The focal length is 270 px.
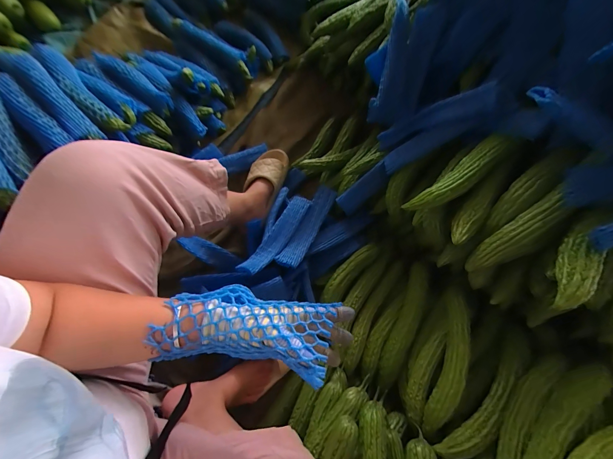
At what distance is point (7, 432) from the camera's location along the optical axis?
0.181 meters

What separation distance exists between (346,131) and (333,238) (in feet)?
1.051

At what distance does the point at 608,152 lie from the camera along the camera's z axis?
37.8cm

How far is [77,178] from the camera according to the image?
0.973ft

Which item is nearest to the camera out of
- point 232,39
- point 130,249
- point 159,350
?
point 159,350

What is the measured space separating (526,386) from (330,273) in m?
0.387

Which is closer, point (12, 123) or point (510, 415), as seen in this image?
point (510, 415)

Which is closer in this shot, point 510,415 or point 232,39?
point 510,415

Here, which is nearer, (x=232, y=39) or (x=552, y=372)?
(x=552, y=372)

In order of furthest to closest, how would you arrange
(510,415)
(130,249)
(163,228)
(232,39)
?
1. (232,39)
2. (510,415)
3. (163,228)
4. (130,249)

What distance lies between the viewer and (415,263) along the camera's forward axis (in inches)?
25.52

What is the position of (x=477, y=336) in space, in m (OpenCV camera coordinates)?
(0.349, 0.220, 0.553)

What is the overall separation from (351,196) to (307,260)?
181 mm

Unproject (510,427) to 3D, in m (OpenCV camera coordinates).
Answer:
(0.313, 0.305, 0.416)

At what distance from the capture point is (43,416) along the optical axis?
200mm

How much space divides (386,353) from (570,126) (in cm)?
51.2

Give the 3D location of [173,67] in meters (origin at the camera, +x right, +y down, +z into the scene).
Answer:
(-0.376, -0.458, 0.763)

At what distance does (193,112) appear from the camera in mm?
735

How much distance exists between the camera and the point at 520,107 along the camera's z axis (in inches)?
17.28

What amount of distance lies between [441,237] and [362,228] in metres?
0.202

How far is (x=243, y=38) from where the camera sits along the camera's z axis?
0.895 metres

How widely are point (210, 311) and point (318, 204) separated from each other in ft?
1.362

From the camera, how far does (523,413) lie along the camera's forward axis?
1.349ft
